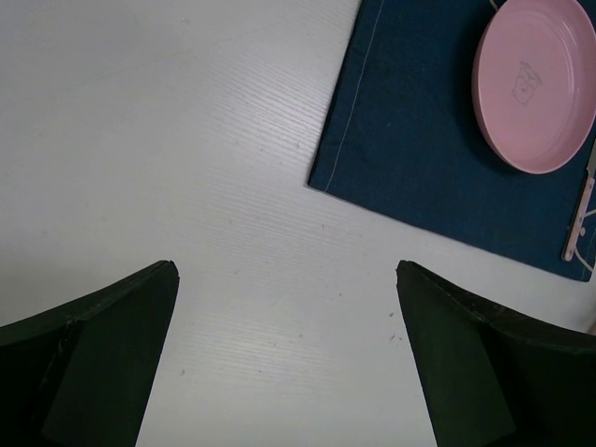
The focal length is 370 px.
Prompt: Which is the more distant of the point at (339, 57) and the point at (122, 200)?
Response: Of the pair the point at (339, 57) and the point at (122, 200), the one farther out is the point at (339, 57).

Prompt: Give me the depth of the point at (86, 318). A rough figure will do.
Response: From the viewpoint of this photo, the point at (86, 318) is 9 cm away.

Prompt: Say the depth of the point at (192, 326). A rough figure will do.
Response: The camera sees the point at (192, 326) at a depth of 32 cm.

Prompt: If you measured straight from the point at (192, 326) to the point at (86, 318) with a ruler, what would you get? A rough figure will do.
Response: The vector from the point at (192, 326) to the point at (86, 318) has a length of 25 cm.

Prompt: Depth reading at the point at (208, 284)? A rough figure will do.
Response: From the lens, the point at (208, 284) is about 32 cm away.

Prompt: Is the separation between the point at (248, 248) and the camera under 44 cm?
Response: Yes.

